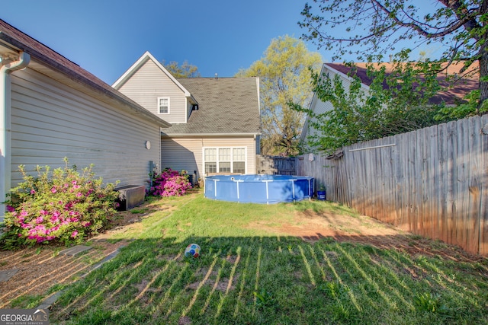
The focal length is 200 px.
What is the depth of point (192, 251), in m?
3.166
